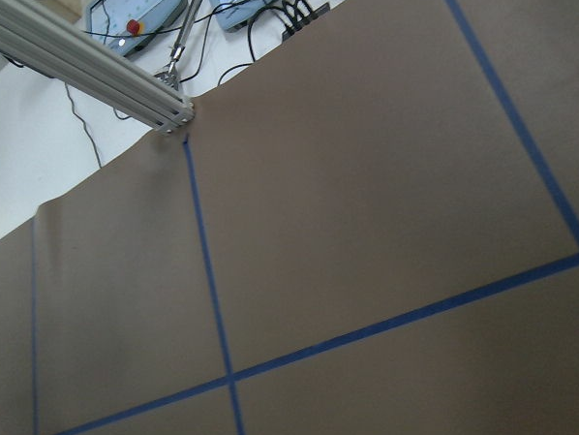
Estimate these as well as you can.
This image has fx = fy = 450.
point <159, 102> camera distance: 0.621 metres.
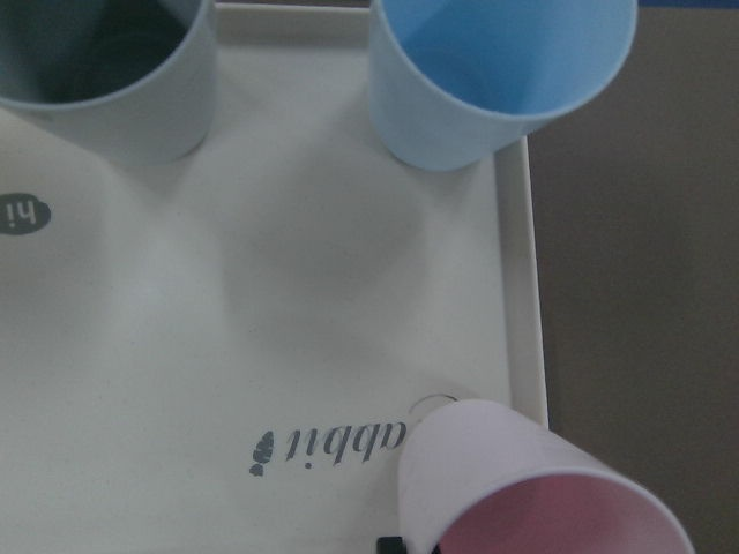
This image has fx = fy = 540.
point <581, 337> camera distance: 0.231 metres.
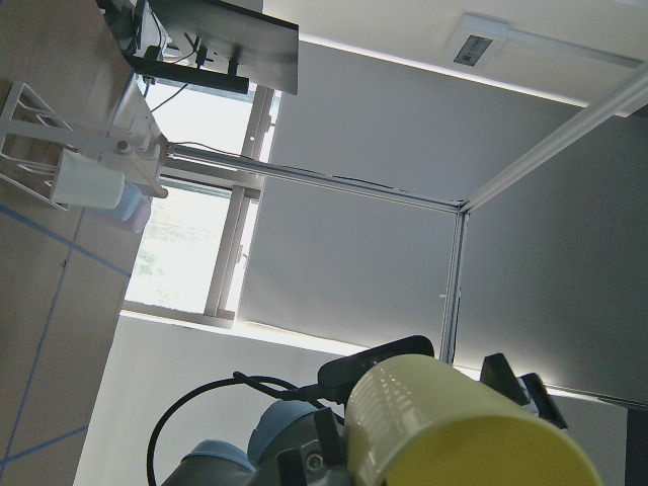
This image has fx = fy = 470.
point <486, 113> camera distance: 2.884 metres.
